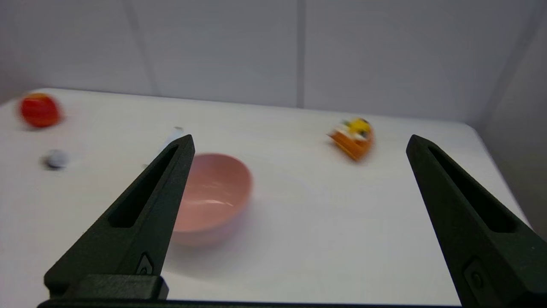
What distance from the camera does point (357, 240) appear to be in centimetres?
37.1

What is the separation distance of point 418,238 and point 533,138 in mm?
355

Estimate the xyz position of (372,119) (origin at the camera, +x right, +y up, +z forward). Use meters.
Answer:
(0.222, 0.081, 0.623)

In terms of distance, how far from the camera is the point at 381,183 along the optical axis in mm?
458

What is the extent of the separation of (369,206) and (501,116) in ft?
1.261

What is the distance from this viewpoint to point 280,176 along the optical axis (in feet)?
1.594

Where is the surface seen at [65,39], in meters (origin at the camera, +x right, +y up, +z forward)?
(-0.526, 0.292, 0.689)

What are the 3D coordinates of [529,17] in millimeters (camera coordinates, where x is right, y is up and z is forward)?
(432, 233, 467)

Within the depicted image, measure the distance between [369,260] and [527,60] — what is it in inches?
18.87

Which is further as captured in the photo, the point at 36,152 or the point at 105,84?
the point at 105,84

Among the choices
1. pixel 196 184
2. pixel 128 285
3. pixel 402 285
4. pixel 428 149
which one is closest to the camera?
pixel 128 285

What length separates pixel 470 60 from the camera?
52.7cm

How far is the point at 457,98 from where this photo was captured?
576 mm

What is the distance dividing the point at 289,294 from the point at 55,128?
2.206 feet

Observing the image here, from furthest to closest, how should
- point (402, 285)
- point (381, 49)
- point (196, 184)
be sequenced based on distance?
point (381, 49), point (196, 184), point (402, 285)

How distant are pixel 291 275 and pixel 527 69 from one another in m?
0.558

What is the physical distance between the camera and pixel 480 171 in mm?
471

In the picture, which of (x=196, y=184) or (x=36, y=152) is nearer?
(x=196, y=184)

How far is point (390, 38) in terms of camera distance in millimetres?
532

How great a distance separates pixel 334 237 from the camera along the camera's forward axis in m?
0.378

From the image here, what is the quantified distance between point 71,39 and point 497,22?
0.923 meters

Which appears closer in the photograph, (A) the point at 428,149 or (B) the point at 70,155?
(A) the point at 428,149

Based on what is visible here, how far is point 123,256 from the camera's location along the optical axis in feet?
0.226
